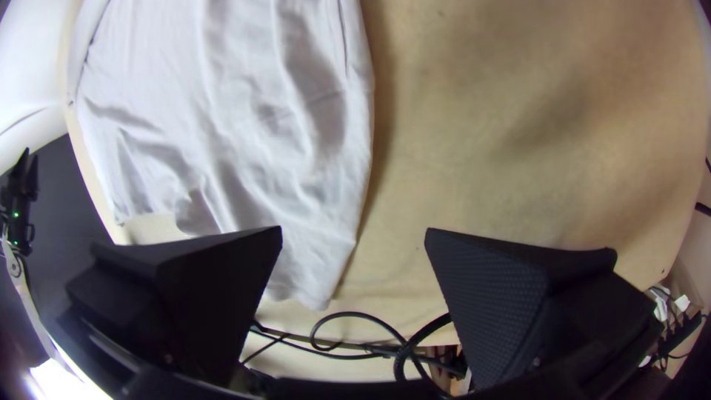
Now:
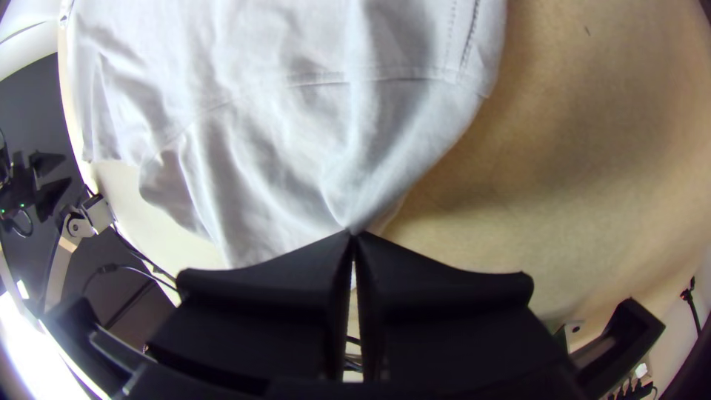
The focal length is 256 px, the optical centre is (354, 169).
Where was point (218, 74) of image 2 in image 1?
[218, 128]
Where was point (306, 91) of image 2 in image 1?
[271, 124]
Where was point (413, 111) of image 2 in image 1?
[333, 118]
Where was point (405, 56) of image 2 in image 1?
[318, 86]
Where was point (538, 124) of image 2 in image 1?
[424, 97]
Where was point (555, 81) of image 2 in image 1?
[425, 62]
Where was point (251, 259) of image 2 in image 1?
hidden
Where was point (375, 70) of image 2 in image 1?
[303, 100]
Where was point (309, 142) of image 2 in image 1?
[282, 157]
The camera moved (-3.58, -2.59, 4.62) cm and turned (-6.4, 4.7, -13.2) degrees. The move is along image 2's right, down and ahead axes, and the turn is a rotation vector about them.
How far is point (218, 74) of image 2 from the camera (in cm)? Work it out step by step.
Match in image 1: (218, 128)
Lens distortion: too large to triangulate
Depth by eye ≈ 10.8 cm
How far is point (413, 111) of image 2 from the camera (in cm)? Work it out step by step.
Match in image 1: (333, 118)
Lens distortion: small
Corrected for the turn = (333, 118) rotated by (6.4, -4.7, 13.2) degrees = (327, 81)
Shift in x = 327 - 413 = -86 px
Pixels from centre = 327 - 354 = -27 px
Depth = (focal length * move right - pixels from centre * move ahead) / shift = (256 * (-3.58) - (-27) * 4.62) / (-86) = (-916.48 - (-124.74)) / (-86) = -791.74 / (-86) = 9.2 cm
